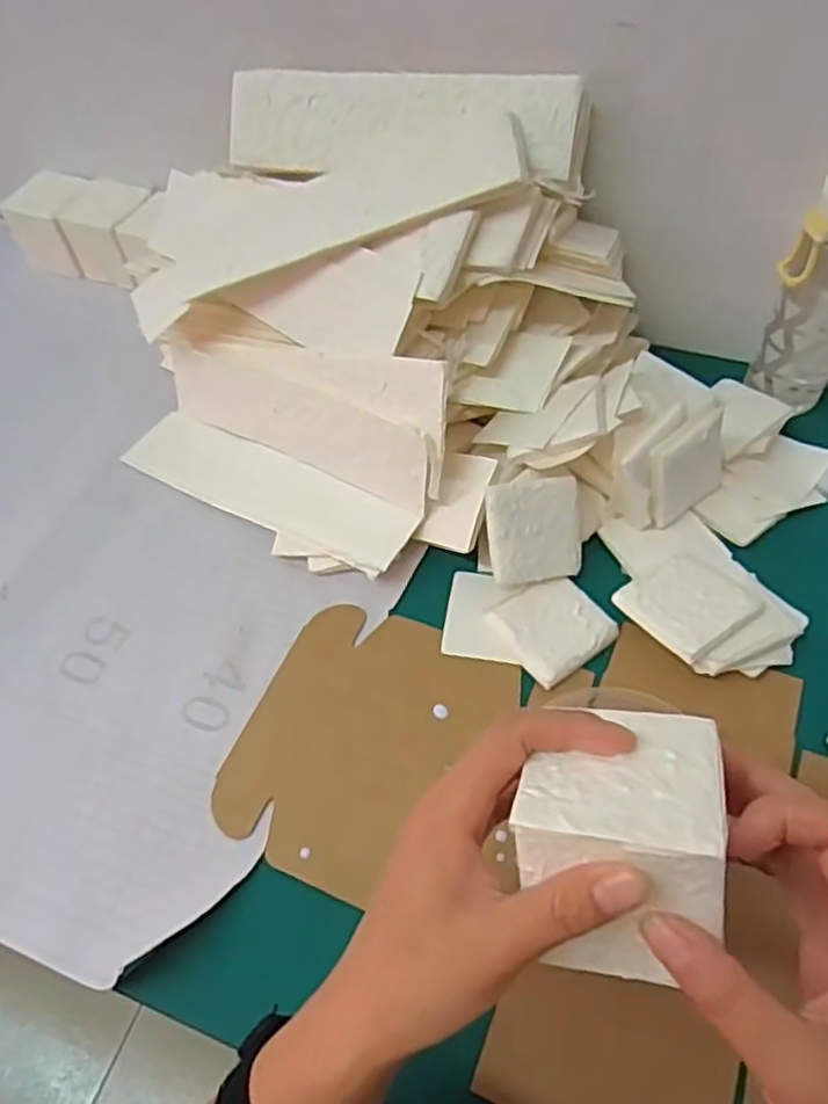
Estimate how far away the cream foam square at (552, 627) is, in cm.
51.8
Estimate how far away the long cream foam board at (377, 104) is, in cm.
55.1
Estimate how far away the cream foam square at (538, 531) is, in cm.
52.8
